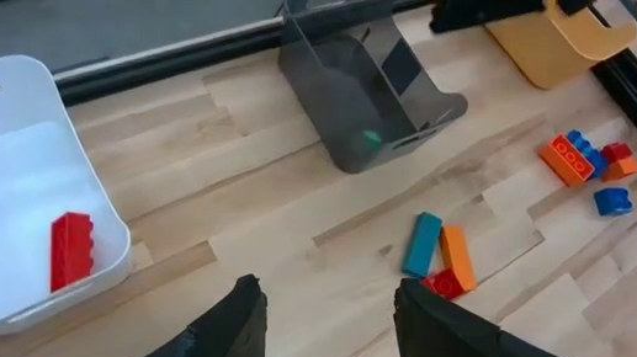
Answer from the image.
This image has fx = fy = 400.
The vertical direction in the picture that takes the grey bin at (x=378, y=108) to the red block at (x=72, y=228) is down.
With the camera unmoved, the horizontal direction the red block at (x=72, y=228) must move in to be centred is right.
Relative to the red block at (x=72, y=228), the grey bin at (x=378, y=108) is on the right in the image.
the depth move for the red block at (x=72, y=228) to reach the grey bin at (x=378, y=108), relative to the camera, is farther
